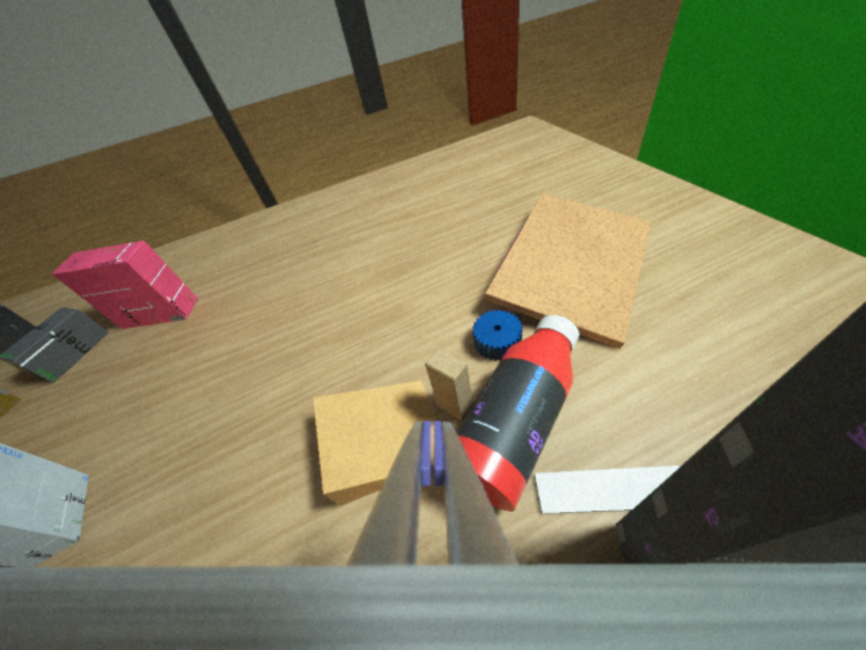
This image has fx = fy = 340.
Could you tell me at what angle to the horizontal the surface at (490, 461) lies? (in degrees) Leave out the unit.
14

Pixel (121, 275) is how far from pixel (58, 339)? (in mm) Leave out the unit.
99

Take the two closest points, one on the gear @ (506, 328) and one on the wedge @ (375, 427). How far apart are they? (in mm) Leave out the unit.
52

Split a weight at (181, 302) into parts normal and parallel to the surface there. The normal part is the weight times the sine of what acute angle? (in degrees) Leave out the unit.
0

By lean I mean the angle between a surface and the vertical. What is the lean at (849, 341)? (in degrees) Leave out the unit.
0

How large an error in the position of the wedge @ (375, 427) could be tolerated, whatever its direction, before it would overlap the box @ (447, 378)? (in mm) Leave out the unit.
4

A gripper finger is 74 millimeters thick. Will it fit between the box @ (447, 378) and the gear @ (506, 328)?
no

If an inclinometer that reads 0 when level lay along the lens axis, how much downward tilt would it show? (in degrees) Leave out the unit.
48

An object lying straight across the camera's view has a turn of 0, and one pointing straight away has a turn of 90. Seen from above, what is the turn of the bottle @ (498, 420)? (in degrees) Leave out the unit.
56

